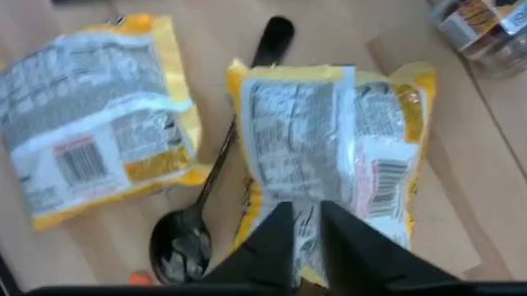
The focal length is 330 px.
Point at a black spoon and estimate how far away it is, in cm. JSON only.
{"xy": [179, 242], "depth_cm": 22.0}
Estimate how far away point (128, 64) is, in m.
0.197
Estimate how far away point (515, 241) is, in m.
0.197
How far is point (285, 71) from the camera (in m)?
0.180
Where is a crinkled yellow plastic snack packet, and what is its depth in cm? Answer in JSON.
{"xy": [96, 113], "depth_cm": 18.9}
